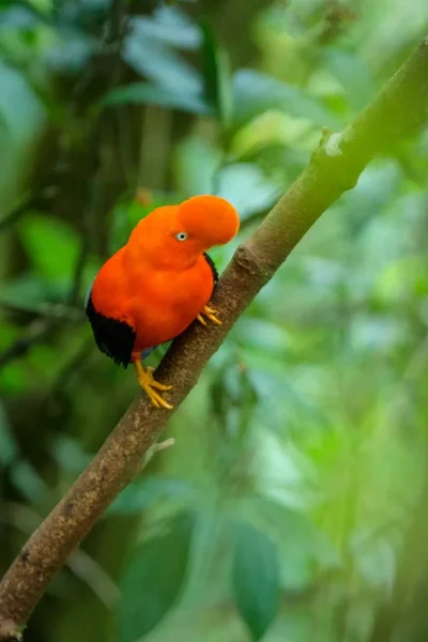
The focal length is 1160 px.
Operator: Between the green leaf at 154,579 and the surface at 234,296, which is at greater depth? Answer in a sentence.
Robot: Between the green leaf at 154,579 and the surface at 234,296, the greater distance from the camera belongs to the green leaf at 154,579.
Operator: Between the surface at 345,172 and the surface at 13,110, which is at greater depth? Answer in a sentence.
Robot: Between the surface at 345,172 and the surface at 13,110, the greater distance from the camera belongs to the surface at 13,110.
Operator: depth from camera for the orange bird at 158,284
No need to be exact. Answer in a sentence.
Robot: Along the camera's viewing axis, the orange bird at 158,284 is 1160 millimeters out.
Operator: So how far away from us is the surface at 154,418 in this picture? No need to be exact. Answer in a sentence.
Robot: The distance between the lens and the surface at 154,418 is 1199 millimeters.
